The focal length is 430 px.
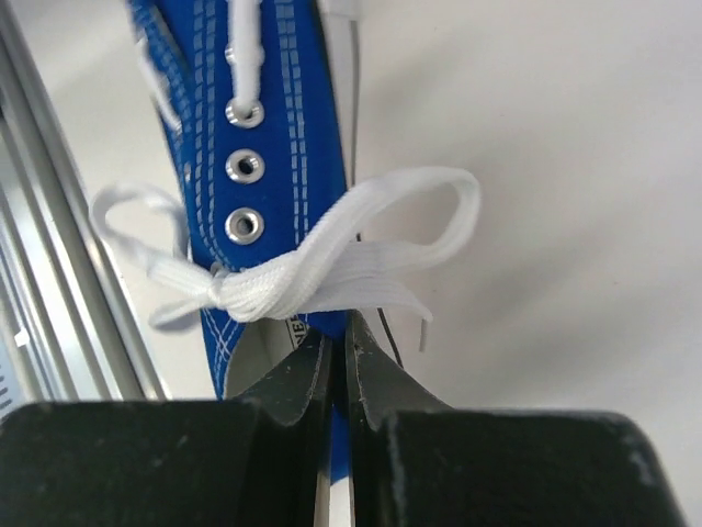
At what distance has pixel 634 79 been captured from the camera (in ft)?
0.90

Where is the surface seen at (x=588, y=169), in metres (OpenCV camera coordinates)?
(0.153, -0.063, 0.274)

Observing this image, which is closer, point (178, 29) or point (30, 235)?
point (178, 29)

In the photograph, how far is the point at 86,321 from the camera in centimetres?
36.1

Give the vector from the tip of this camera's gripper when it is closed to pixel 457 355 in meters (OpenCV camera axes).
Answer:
(0.074, 0.038, 0.134)

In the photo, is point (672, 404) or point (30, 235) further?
point (30, 235)

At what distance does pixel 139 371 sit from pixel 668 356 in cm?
37.2

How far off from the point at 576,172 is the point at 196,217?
0.25 m

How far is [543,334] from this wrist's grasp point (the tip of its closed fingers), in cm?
17.7

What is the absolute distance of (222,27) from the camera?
118 mm

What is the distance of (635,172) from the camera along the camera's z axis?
0.27 m

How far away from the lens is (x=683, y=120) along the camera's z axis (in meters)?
0.26

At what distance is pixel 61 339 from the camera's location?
36.6 centimetres

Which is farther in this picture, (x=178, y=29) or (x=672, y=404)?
(x=672, y=404)

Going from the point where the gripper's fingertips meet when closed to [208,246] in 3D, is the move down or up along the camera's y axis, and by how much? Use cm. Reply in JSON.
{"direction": "up", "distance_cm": 2.6}

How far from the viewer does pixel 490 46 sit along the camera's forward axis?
29.9cm

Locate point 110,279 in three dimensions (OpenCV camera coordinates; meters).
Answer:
(-0.203, 0.010, 0.361)

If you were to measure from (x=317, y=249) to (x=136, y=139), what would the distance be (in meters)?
0.33

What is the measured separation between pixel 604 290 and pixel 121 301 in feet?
1.18

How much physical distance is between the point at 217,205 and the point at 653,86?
0.29 m

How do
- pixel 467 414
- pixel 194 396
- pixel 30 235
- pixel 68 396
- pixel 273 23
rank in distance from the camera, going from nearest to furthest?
pixel 467 414, pixel 273 23, pixel 194 396, pixel 68 396, pixel 30 235

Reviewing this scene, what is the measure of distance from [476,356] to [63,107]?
0.42 meters

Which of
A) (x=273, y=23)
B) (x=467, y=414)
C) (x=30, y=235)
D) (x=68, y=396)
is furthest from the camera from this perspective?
(x=30, y=235)

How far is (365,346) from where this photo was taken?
0.361ft

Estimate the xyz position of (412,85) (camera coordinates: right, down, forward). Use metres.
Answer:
(0.045, -0.132, 0.310)

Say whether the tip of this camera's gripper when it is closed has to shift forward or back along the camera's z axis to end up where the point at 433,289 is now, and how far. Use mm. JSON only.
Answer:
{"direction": "forward", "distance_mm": 143}

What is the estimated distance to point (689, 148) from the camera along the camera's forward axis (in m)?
0.26
